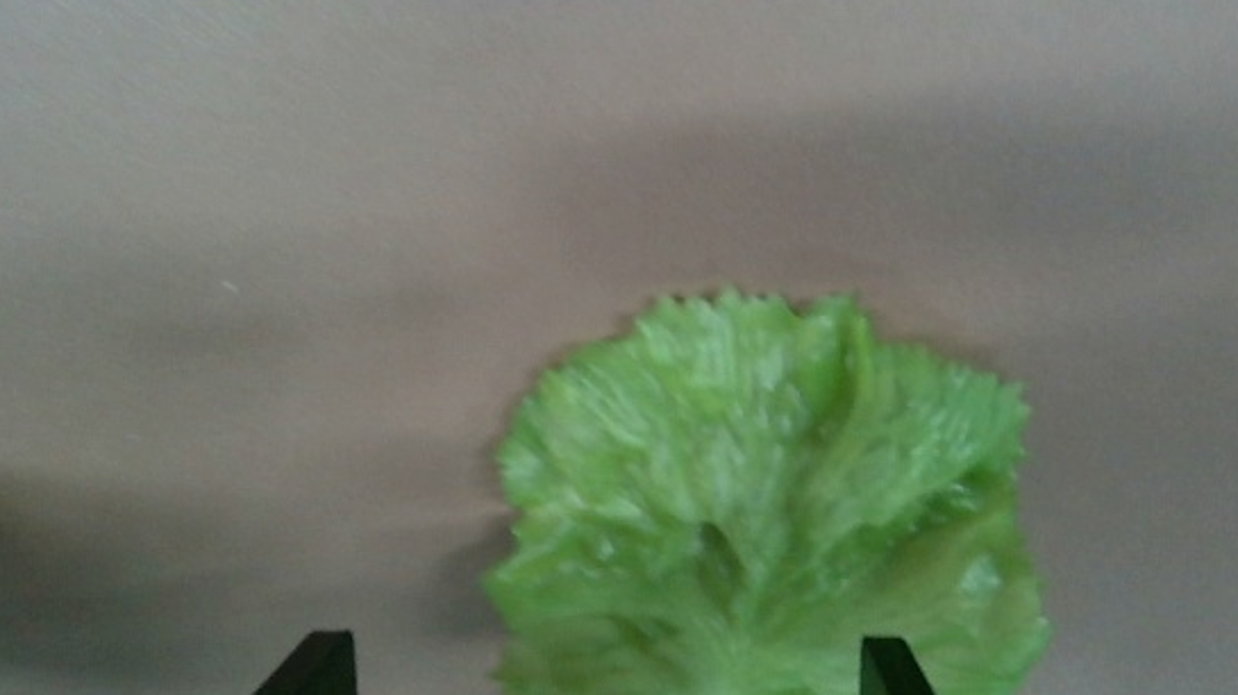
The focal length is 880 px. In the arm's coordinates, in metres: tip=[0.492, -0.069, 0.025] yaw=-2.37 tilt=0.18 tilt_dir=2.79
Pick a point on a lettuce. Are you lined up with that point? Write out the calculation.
Lettuce: pixel (764, 541)
Going straight down, the gripper lands at: (613, 604)
Error right in the picture ≈ 0.032 m
Error up in the picture ≈ 0.012 m
Picture right, in the arm's axes = (cos(yaw), sin(yaw)) = (cos(-2.37), sin(-2.37)) = (-0.717, -0.697)
Picture up, in the arm's axes = (-sin(yaw), cos(yaw)) = (0.697, -0.717)
Move = error right · picture right + error up · picture up = 0.032 · (-0.717, -0.697) + 0.012 · (0.697, -0.717) = (-0.015, -0.031) m
Goal = tip + move = (0.492, -0.069) + (-0.015, -0.031) = (0.477, -0.100) m
Length of the move = √((-0.015)² + (-0.031)²) = 0.034 m
Lined up (within 0.02 m)? 0.034 ≥ 0.02, so no
